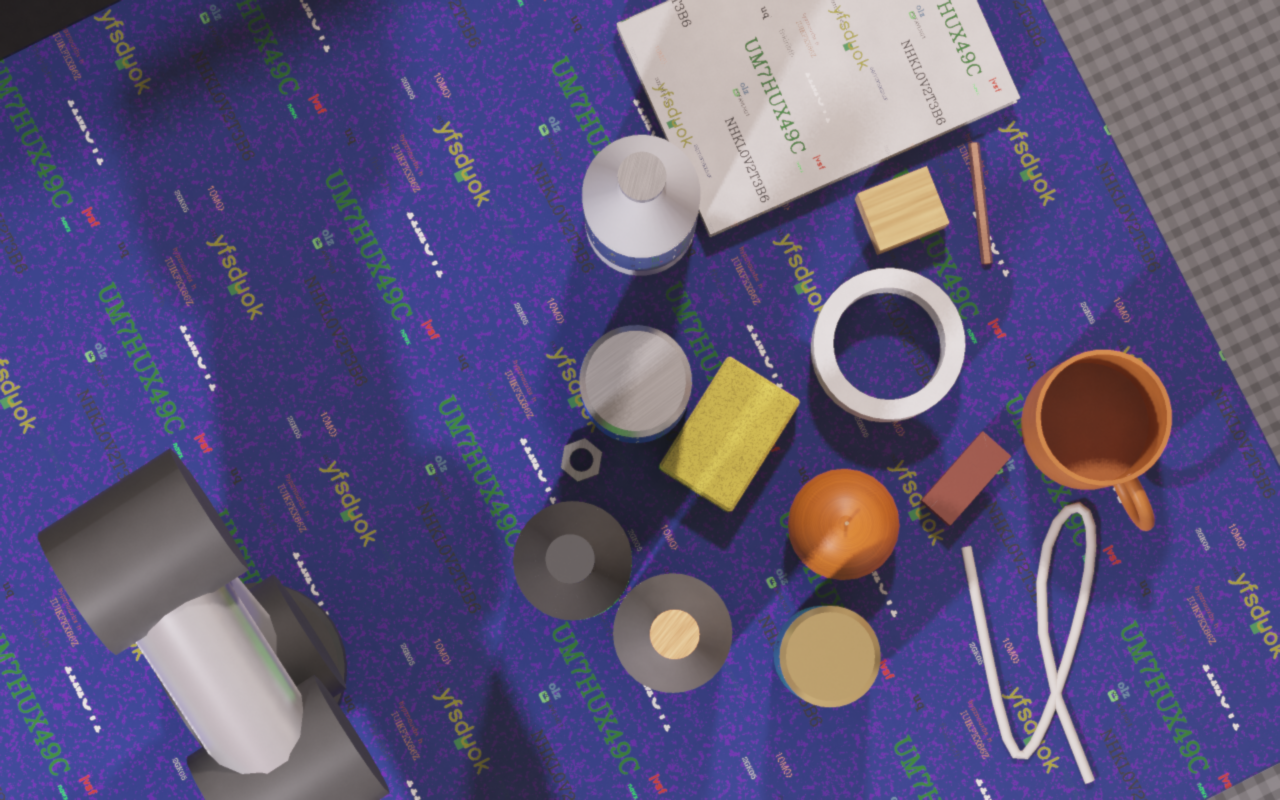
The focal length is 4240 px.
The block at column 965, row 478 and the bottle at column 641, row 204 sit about 0.37 m from each other.
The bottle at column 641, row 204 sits 2.63 m from the camera.
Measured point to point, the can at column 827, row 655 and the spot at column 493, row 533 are 0.27 m apart.
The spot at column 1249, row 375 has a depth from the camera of 3.61 m.
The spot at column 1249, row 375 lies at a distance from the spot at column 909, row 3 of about 0.83 m.
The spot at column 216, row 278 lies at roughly 2.90 m from the camera.
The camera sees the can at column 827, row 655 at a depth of 2.77 m.
